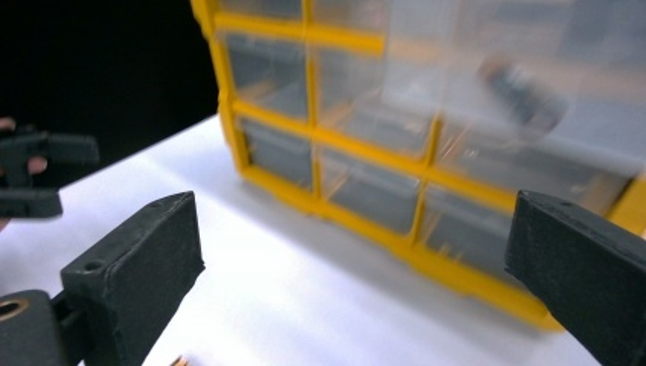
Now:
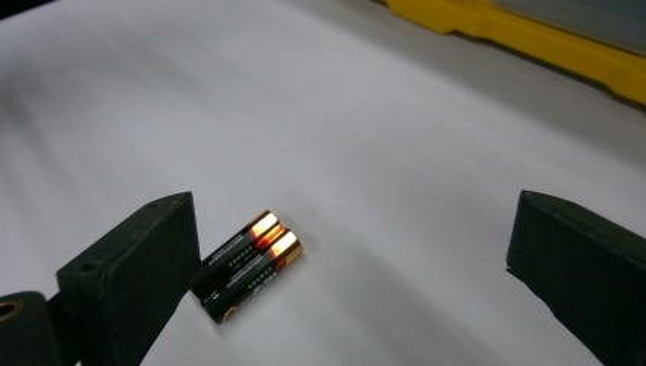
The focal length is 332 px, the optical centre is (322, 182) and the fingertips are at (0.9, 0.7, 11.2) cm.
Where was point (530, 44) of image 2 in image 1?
[350, 228]
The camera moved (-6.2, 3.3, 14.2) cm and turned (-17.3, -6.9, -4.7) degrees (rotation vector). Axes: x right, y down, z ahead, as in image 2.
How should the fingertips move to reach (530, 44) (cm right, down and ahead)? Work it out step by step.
In image 1: (350, 228)
Lens distortion: small
Without the rotation = (350, 228) rotated by (17.3, 6.9, 4.7) degrees = (391, 131)
Shift in x = 391 - 530 = -139 px
Pixels from centre = 391 - 322 = 69 px
Depth = (focal length · move right - pixels from centre · move ahead) / shift = (332 · (-6.2) - 69 · 14.2) / (-139) = (-2058.4 - 979.8) / (-139) = -3038.2 / (-139) = 21.9 cm
Right of the camera ≈ 13.9 cm
Down from the camera ≈ -9.2 cm
Offset = (right, down, depth) - fingertips = (13.9, -9.2, 21.9) - (0.9, 0.7, 11.2) = (13.0, -9.9, 10.7) cm
Between the fingers? no
